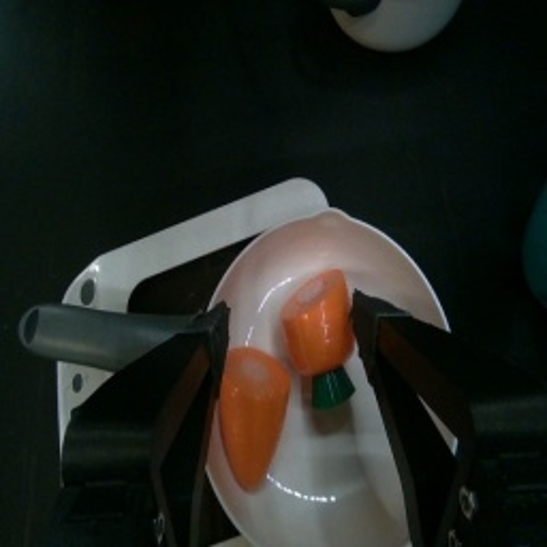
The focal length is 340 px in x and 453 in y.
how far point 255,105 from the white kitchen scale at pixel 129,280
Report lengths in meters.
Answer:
0.136 meters
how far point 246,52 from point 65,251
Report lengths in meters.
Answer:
0.182 meters
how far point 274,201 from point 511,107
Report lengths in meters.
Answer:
0.183 meters
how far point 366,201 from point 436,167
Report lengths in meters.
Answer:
0.053 meters
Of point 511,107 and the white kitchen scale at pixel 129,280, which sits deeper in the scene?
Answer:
point 511,107
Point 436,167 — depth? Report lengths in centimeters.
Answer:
23.1 centimeters
